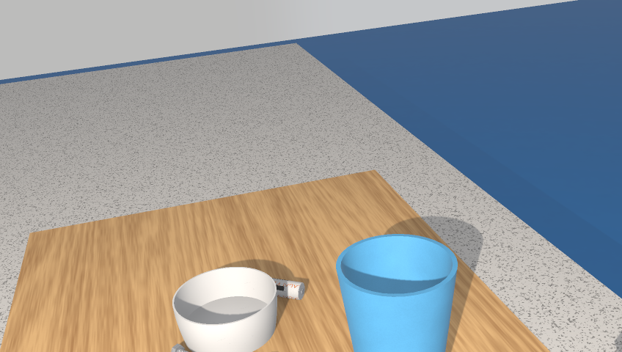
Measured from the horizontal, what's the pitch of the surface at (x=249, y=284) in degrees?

84°

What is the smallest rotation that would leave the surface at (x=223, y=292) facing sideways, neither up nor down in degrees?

9°

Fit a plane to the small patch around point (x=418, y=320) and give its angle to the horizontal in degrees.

83°

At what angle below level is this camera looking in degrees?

23°

